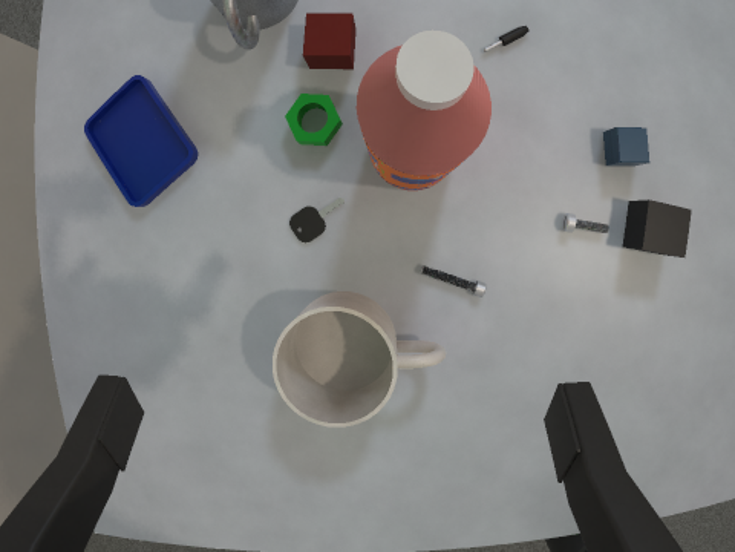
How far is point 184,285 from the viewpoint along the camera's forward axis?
1.391ft

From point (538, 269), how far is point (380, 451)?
8.22 inches

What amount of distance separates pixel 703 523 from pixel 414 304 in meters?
1.323

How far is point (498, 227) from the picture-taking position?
0.406m

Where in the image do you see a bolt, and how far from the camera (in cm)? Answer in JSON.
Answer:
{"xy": [457, 281], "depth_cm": 40.3}

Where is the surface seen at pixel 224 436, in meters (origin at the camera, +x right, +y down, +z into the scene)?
(-0.131, 0.146, 0.437)

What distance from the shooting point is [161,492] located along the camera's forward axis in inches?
17.64

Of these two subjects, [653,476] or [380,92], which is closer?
[380,92]

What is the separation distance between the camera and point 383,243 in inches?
16.22

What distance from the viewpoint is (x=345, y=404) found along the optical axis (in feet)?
1.277

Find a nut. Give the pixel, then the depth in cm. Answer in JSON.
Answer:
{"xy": [307, 106], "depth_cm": 39.0}

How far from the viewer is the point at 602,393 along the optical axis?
0.416 m

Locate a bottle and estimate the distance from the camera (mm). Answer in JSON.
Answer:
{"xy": [414, 129], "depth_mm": 221}

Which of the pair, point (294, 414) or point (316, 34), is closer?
point (316, 34)

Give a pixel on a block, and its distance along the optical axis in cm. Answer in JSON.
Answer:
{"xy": [329, 40], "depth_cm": 36.1}

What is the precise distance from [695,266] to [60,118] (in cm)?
61.6

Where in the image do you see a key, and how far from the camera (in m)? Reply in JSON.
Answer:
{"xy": [311, 221], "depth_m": 0.409}

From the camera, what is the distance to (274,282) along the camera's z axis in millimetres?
420

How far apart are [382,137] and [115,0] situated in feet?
1.172

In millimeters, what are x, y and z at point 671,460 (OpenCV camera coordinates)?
(302, 184, 420)

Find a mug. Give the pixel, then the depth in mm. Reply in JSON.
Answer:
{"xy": [343, 359], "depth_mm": 420}

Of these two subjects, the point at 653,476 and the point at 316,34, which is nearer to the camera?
the point at 316,34

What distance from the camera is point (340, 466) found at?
0.435 m
